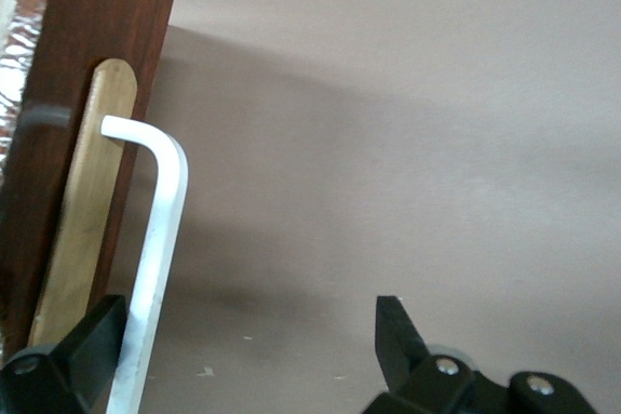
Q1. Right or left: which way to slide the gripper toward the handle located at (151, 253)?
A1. left

